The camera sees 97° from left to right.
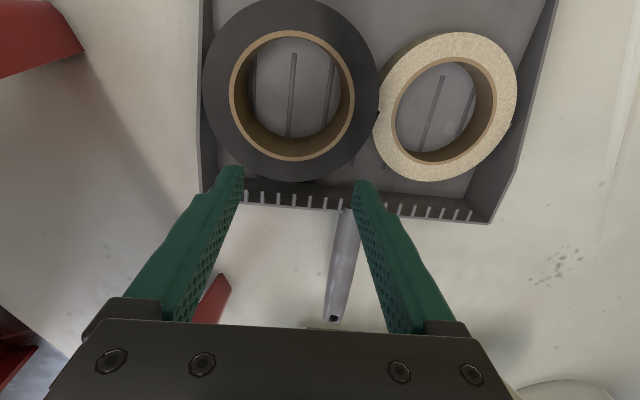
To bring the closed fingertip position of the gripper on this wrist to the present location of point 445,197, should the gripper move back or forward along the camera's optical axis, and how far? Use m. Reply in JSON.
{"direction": "forward", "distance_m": 0.119}

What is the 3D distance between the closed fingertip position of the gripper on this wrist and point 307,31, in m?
0.092

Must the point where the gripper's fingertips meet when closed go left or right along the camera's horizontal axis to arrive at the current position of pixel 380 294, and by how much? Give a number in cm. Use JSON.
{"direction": "right", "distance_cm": 3.4}

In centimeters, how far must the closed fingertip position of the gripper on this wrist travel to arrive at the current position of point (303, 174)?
4.7

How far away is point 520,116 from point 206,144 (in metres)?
0.244

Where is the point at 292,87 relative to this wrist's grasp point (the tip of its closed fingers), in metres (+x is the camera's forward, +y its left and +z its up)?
(0.061, 0.010, 0.081)

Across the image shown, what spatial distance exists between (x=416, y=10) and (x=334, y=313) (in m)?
0.261

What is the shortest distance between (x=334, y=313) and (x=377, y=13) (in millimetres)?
254

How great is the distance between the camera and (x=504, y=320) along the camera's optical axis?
15.34 inches

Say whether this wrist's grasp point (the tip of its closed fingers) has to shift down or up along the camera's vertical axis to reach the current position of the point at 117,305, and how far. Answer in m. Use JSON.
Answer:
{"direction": "down", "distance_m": 0.033}

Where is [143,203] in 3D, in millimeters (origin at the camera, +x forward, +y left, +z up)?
(273, 168, -3)

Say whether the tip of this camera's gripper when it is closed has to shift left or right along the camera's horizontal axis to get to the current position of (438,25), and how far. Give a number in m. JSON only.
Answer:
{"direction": "right", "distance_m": 0.100}

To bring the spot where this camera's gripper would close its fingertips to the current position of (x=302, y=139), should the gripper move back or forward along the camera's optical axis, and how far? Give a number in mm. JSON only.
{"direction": "forward", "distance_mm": 76}

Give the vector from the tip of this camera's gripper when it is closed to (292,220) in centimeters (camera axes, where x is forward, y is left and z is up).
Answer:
(12.5, 1.6, -2.9)

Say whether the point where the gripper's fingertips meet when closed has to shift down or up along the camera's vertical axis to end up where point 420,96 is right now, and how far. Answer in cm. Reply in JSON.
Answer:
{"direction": "up", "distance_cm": 7.8}

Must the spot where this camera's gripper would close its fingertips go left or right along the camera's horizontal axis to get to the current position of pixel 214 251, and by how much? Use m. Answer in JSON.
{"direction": "left", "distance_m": 0.028}

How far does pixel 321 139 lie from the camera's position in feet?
0.736

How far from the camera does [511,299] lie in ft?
1.215

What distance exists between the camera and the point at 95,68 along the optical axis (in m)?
0.218

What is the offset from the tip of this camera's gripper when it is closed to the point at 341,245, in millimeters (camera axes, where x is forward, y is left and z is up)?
(76, -30, -47)
